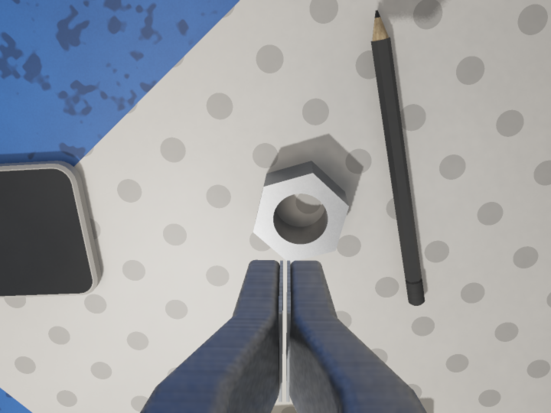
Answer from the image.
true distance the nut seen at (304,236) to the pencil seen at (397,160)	0.055m
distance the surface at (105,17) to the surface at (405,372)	0.233m
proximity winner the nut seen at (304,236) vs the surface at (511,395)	the nut seen at (304,236)
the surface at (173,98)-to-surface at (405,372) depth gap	0.047m
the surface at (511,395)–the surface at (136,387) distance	0.210m
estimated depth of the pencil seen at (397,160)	0.223m
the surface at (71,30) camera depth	0.217m
